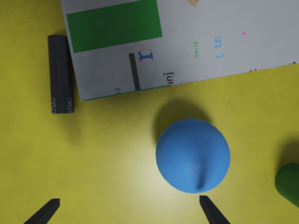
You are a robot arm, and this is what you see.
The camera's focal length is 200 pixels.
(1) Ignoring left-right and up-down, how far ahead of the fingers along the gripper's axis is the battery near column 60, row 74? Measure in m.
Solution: 0.045 m.
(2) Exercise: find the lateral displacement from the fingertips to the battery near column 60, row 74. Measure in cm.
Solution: 6.0 cm to the left.
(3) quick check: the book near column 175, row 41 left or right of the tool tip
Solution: Right.
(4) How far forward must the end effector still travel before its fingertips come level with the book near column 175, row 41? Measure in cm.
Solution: 4.5 cm.
